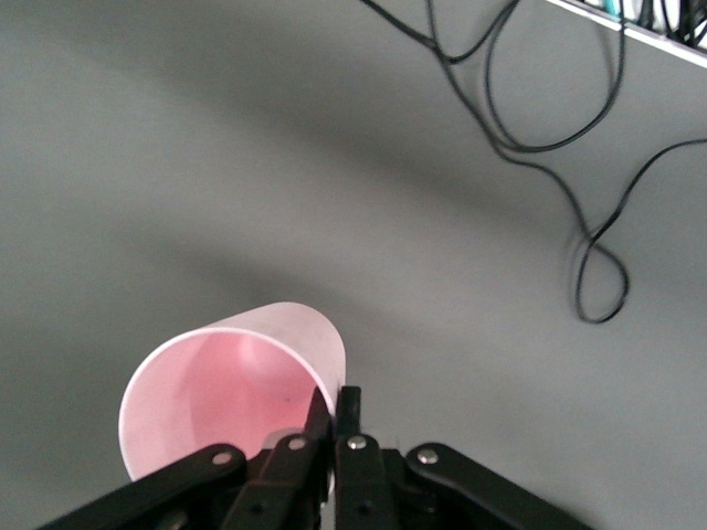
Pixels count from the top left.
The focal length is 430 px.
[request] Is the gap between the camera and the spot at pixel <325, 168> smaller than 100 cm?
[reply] yes
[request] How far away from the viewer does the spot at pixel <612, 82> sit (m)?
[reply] 0.378 m
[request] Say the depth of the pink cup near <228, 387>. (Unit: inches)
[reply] 8.0 in
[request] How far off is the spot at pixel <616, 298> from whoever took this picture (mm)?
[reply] 399 mm
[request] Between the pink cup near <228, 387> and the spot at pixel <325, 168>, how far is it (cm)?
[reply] 24.6 cm
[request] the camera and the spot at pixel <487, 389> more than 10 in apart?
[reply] yes
